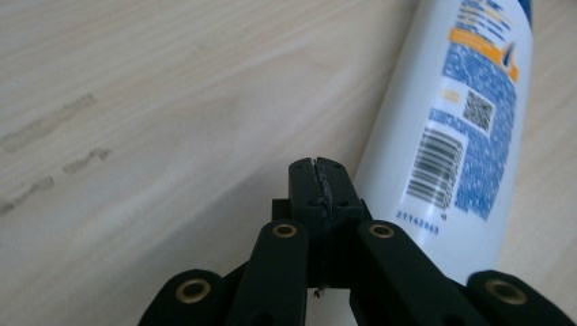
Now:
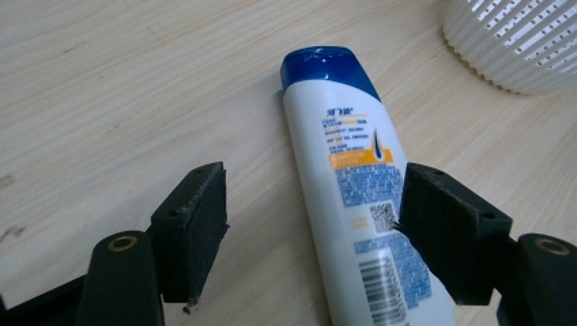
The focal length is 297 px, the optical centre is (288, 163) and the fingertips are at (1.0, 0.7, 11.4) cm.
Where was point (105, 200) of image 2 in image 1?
[196, 123]
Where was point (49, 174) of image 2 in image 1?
[132, 94]
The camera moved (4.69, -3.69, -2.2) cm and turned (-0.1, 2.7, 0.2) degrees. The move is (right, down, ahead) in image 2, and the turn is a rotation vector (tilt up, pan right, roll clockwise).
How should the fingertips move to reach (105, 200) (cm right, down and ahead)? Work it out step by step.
Same point in image 1: (196, 123)
Lens distortion: small
Without the rotation = (196, 123) rotated by (0.1, -2.7, -0.2) degrees = (180, 122)
Shift in y = 122 - 200 = -78 px
Pixels from centre = 122 - 163 = -41 px
Depth = (focal length · move down - pixels from centre · move ahead) / shift = (297 · (-3.69) - (-41) · (-2.2)) / (-78) = (-1095.93 - 90.2) / (-78) = -1186.13 / (-78) = 15.2 cm
Right of the camera = (x - centre x) · depth / focal length = (105 - 288) · 15.2 / 297 = -9.4 cm
Down from the camera = (y - centre y) · depth / focal length = (200 - 163) · 15.2 / 297 = 1.9 cm
Offset = (right, down, depth) - fingertips = (-9.4, 1.9, 15.2) - (1.0, 0.7, 11.4) = (-10.4, 1.2, 3.8) cm
Between the fingers? no
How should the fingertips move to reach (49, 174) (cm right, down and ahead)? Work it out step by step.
Same point in image 1: (132, 94)
Lens distortion: small
Without the rotation = (132, 94) rotated by (0.1, -2.7, -0.2) degrees = (113, 92)
Shift in y = 92 - 174 = -82 px
Pixels from centre = 92 - 163 = -71 px
Depth = (focal length · move down - pixels from centre · move ahead) / shift = (297 · (-3.69) - (-71) · (-2.2)) / (-82) = (-1095.93 - 156.2) / (-82) = -1252.13 / (-82) = 15.3 cm
Right of the camera ≈ -12.5 cm
Down from the camera ≈ 0.6 cm
Offset = (right, down, depth) - fingertips = (-12.5, 0.6, 15.3) - (1.0, 0.7, 11.4) = (-13.5, -0.1, 3.9) cm
Between the fingers? no
